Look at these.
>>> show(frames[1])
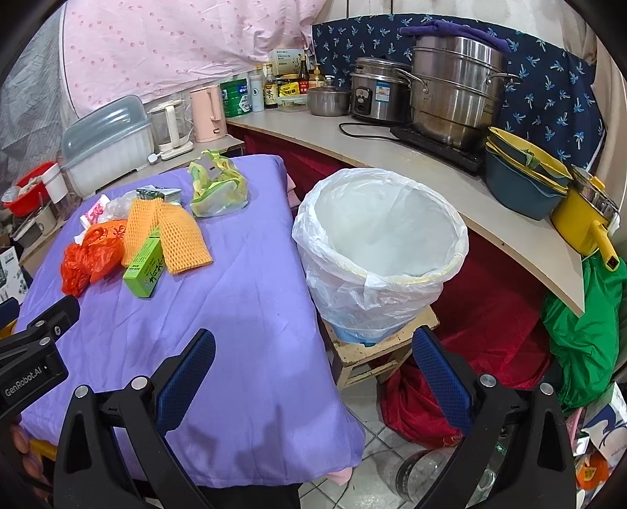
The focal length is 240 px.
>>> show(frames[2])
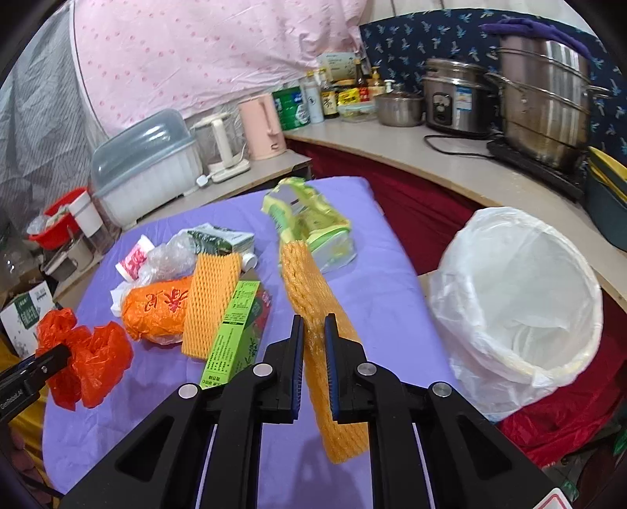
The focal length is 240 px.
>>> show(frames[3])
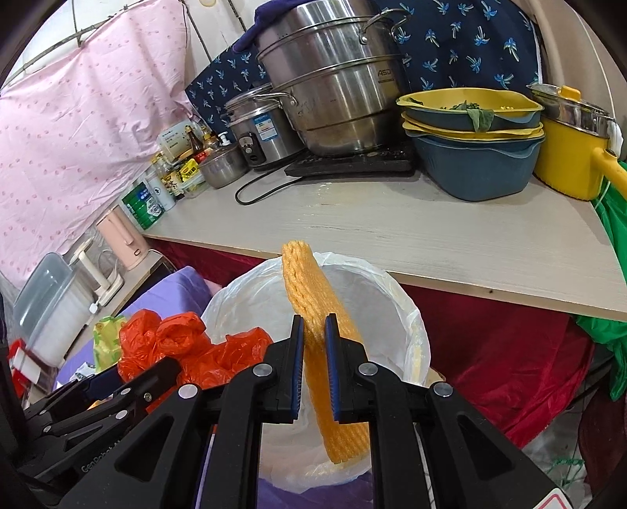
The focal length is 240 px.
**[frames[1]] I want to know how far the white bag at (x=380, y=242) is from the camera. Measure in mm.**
518 mm

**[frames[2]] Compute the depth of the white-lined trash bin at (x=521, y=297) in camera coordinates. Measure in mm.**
323 mm

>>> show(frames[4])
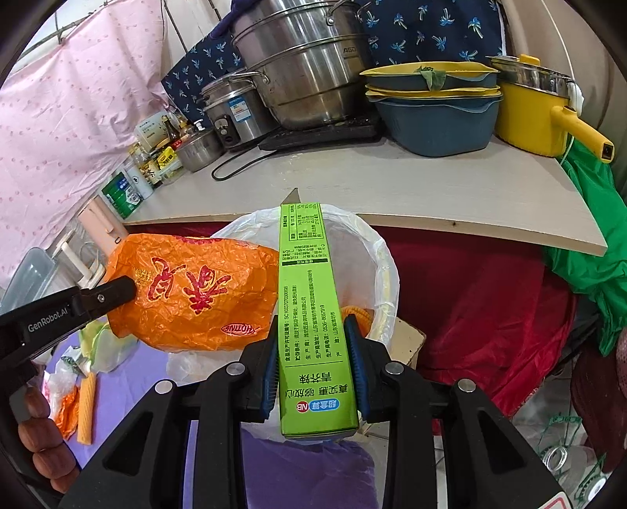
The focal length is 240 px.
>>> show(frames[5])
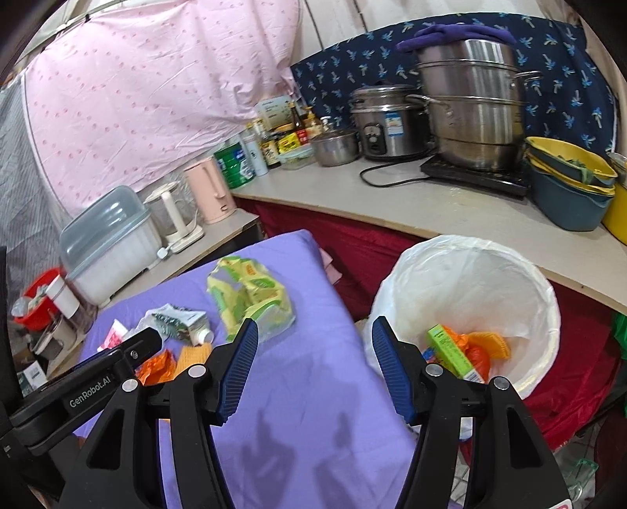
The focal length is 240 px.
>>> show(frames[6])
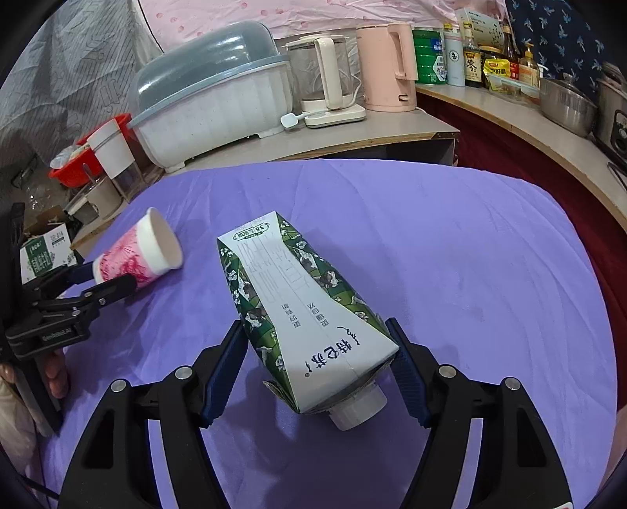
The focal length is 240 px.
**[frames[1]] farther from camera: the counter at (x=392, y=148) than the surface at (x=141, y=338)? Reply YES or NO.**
YES

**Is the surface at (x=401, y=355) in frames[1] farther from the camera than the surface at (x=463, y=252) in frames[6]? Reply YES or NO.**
YES

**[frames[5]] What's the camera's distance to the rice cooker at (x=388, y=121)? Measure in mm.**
619 mm

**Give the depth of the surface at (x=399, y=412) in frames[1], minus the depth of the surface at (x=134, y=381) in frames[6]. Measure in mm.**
554 mm

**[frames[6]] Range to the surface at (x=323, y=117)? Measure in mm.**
448 mm

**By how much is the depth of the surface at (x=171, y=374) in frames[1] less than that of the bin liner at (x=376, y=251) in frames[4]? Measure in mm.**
146 mm

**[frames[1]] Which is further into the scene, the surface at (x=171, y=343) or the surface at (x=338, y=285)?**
The surface at (x=338, y=285)

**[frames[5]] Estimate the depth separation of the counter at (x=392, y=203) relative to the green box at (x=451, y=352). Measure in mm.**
145 mm

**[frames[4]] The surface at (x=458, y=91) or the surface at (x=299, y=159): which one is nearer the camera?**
The surface at (x=458, y=91)

